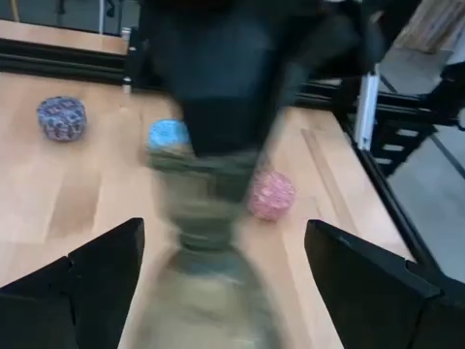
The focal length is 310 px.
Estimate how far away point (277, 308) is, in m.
0.348
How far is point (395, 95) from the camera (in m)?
0.693
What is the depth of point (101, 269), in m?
0.070
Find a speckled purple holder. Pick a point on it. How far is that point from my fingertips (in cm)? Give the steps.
Where the fingertips would meet: at (223, 232), depth ≈ 11.0 cm
Speckled purple holder: at (61, 112), depth ≈ 42.9 cm
Ahead = object depth - fingertip depth = 42.9 - 11.0 = 31.9 cm
Right of the fingertips ≈ -19.3 cm
Down from the fingertips ≈ -10.8 cm
Straight-line distance = sqrt(ahead^2 + right^2 + down^2) = sqrt(31.9^2 + (-19.3)^2 + (-10.8)^2) = 38.8 cm
